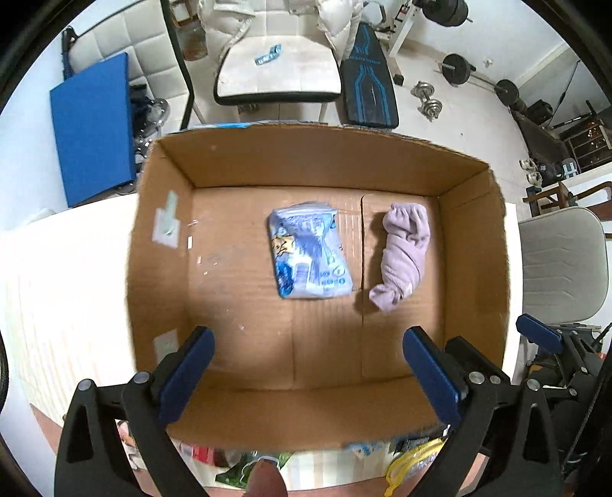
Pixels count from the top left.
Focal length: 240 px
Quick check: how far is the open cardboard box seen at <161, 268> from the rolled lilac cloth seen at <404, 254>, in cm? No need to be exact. 22 cm
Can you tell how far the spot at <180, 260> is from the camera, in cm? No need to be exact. 21 cm
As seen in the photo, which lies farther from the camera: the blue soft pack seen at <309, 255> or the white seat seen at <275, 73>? the white seat
